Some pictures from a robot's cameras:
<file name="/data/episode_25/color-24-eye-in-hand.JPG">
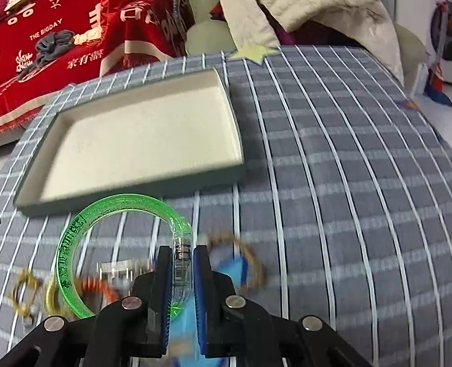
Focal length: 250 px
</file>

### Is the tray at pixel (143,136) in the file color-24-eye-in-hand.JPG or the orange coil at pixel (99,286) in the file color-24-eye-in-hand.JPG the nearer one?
the orange coil

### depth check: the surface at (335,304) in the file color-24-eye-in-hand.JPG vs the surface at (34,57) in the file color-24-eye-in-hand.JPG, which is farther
the surface at (34,57) in the file color-24-eye-in-hand.JPG

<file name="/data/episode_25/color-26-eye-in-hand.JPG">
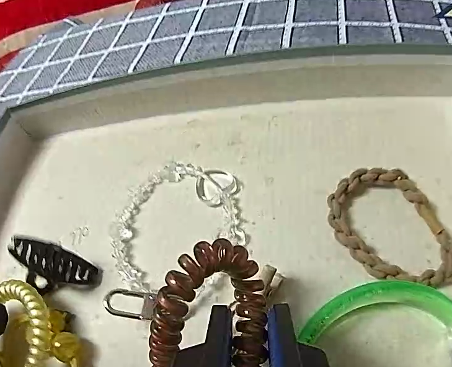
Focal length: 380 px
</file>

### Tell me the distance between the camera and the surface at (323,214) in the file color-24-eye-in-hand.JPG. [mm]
around 229 millimeters

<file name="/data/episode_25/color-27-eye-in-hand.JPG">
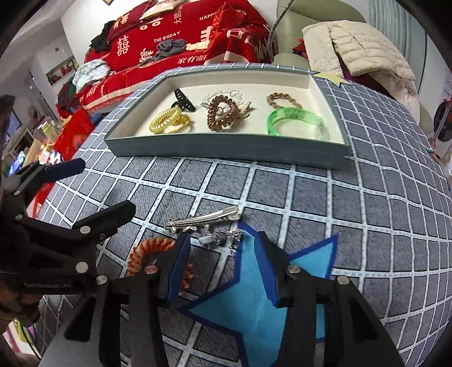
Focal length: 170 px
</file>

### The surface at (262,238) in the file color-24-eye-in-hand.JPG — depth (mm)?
around 222 millimeters

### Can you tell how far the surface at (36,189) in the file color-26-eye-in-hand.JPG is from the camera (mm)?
around 223 millimeters

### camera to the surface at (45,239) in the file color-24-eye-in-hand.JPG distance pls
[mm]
around 240 millimeters

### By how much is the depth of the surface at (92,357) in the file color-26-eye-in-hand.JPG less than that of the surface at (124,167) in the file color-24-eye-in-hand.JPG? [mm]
148 millimeters

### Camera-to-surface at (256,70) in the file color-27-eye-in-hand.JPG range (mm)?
around 257 millimeters

